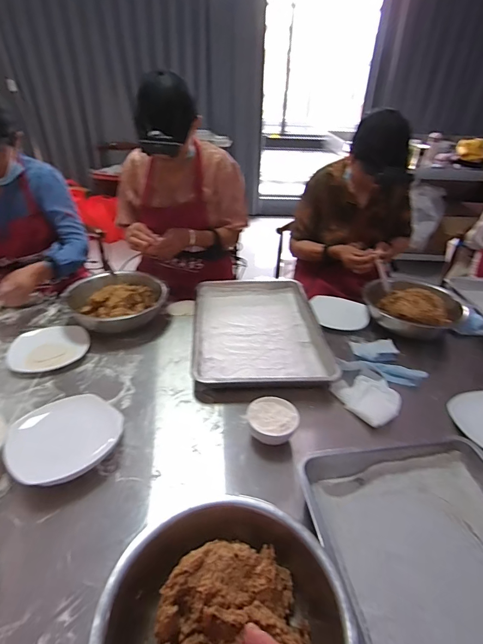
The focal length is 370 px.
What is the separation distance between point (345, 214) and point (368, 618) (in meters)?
1.073

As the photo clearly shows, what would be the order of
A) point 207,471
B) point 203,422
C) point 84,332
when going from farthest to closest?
point 84,332
point 203,422
point 207,471

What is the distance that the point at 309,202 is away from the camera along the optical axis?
4.118ft

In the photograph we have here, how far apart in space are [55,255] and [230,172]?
56.8cm

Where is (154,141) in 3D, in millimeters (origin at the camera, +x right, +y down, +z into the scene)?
(-214, -443, 900)

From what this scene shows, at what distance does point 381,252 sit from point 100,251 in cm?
104.8

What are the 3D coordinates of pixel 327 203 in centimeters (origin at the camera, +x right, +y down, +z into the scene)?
(28.9, -39.6, 122.2)

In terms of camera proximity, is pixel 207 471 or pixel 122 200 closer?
pixel 207 471

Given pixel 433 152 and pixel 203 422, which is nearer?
pixel 203 422

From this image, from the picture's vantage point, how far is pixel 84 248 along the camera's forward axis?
44.59 inches

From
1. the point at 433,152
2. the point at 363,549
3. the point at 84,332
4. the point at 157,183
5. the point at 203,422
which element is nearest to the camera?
the point at 363,549

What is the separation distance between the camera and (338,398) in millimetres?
789

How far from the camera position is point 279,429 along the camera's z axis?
0.669 meters

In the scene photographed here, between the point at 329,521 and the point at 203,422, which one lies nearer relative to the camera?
the point at 329,521

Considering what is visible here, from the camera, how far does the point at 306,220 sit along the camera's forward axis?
4.181 feet

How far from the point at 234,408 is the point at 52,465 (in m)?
0.345

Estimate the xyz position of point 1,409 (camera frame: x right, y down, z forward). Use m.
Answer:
(-0.487, 0.178, 0.743)

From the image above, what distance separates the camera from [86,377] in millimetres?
832

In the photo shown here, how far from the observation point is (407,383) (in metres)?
0.824

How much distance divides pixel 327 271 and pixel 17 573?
1070mm

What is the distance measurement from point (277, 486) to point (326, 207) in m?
0.919

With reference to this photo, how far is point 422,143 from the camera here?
202.6 cm

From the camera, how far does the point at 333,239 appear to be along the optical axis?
126.3 centimetres
